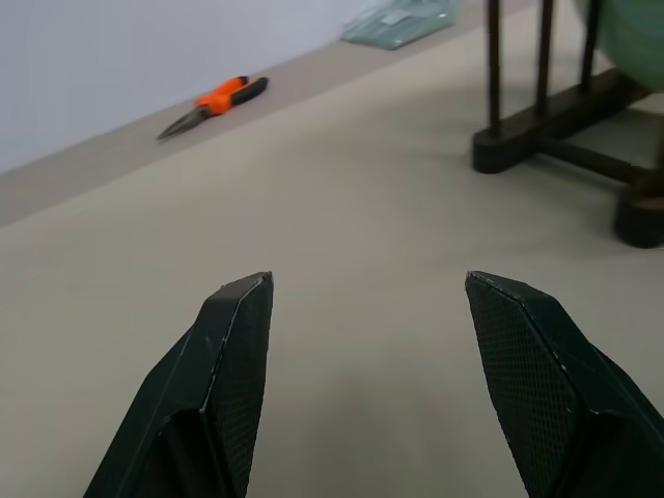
The surface at (524,475) vs the surface at (407,53): is the first one farther from the camera?
No.
Estimate the camera's range to the surface at (535,313). I need it in centimetres. Leave out the unit.
7.2
Tell me the distance between the camera and the surface at (641,107). I need it in centimetres. Leave out the unit.
25.6
Tell me the distance between the camera and the surface at (244,439). I need it in centimetres. Leave out the unit.
7.3
ok so the surface at (643,210) and the surface at (237,76), which one is further away from the camera in this shot
surface at (237,76)
Any idea how far the surface at (643,210) is from the surface at (641,107)? I need it in centimetres. Leave out the unit.
14.1
